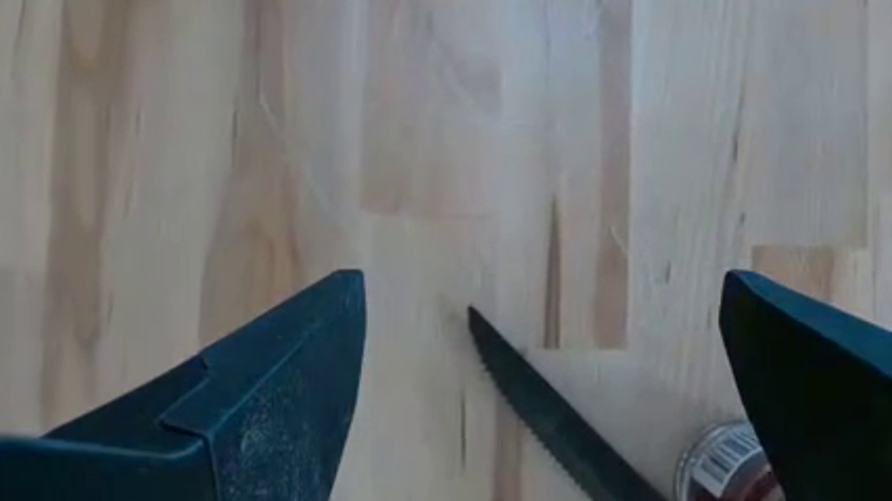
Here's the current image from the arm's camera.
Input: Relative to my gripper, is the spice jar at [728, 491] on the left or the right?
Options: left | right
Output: right
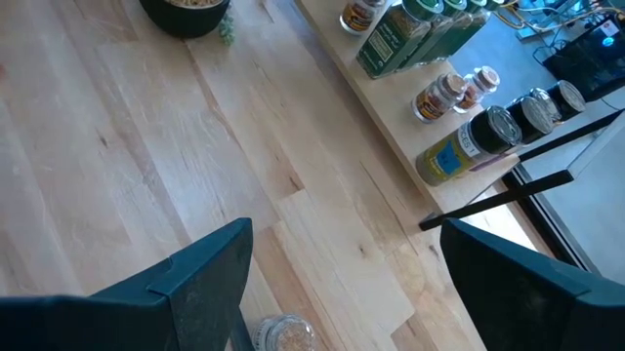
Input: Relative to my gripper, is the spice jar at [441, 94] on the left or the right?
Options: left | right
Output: right
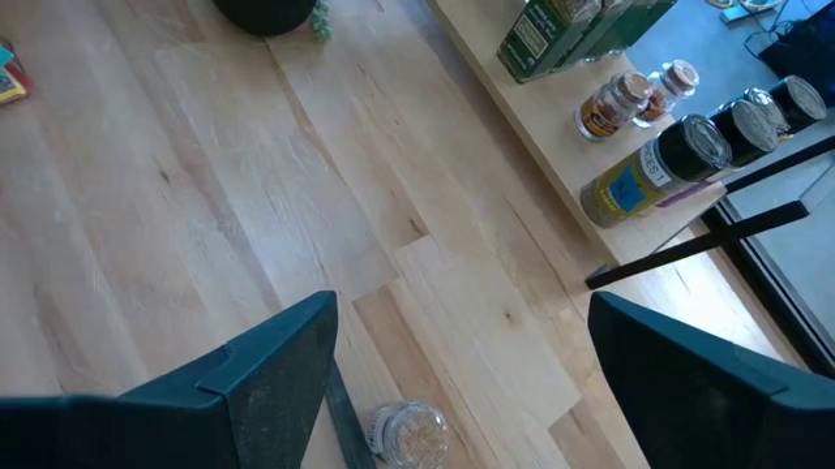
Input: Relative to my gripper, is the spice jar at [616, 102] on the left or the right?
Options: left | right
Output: right
